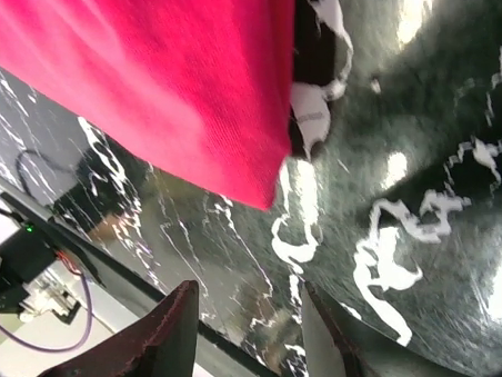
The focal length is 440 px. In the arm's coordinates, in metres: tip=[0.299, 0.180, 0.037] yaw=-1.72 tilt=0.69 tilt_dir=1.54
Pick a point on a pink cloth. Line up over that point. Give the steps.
Pink cloth: at (169, 52)
Where the gripper would land: (302, 230)
Offset right in the image ≈ -0.019 m
Offset up in the image ≈ 0.081 m
Image right, in the arm's axes = (cos(yaw), sin(yaw)) = (cos(-1.72), sin(-1.72)) = (-0.149, -0.989)
Image up, in the arm's axes = (-sin(yaw), cos(yaw)) = (0.989, -0.149)
Move = offset right * image right + offset up * image up = -0.019 * (-0.149, -0.989) + 0.081 * (0.989, -0.149) = (0.083, 0.007) m
New position = tip + move = (0.299, 0.180) + (0.083, 0.007) = (0.382, 0.187) m
Distance to move = sqrt(0.083^2 + 0.007^2) = 0.083 m
Lined up before moving (within 0.02 m)? 0.083 >= 0.02, so no
